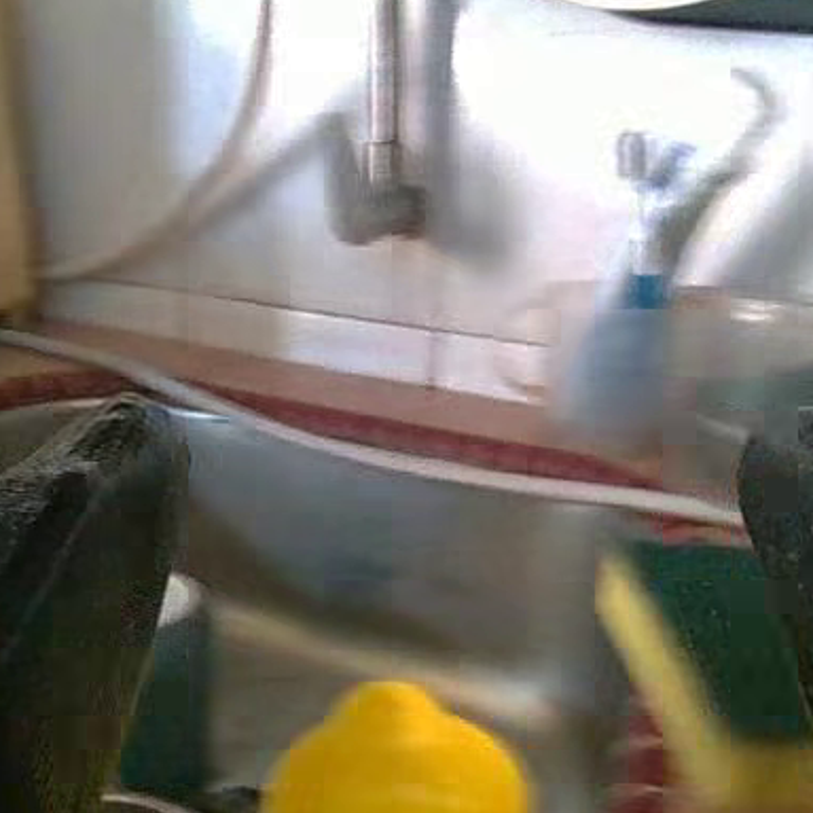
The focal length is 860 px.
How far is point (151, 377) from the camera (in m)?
0.529
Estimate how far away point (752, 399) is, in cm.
35.1
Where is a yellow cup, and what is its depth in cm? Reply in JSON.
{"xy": [399, 807], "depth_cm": 36.5}
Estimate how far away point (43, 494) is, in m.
0.072
